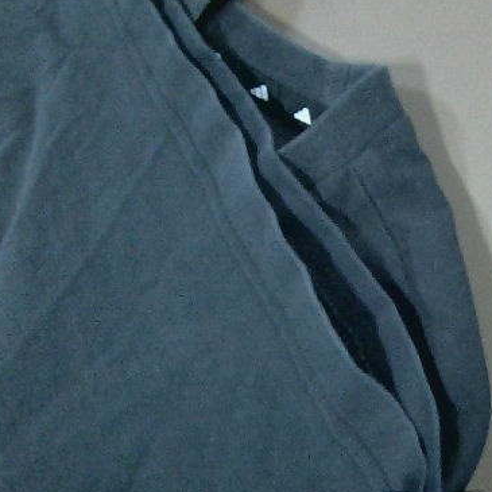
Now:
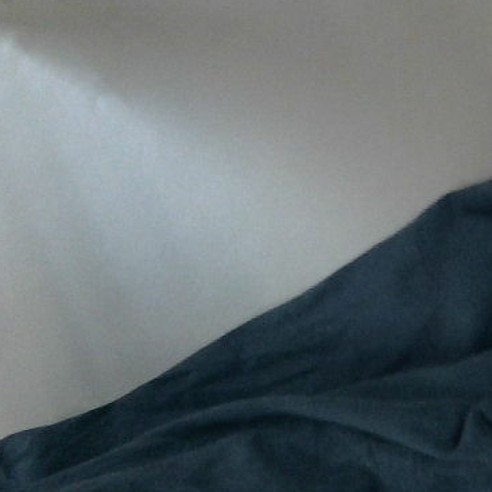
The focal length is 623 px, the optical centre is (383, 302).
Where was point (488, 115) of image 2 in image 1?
out of view
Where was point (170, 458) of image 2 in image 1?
out of view
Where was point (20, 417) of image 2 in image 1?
out of view
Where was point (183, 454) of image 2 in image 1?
out of view
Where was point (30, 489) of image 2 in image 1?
out of view
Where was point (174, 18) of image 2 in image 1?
out of view
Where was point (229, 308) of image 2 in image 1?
out of view
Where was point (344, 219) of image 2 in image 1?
out of view
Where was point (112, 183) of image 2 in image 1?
out of view
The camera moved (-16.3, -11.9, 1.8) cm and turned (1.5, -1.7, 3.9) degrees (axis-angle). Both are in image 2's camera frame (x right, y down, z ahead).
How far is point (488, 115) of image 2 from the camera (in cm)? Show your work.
Match in image 1: out of view, so can't triangulate
Depth ≈ 28.6 cm
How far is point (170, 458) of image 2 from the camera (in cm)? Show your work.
Match in image 1: out of view, so can't triangulate
Depth ≈ 32.5 cm
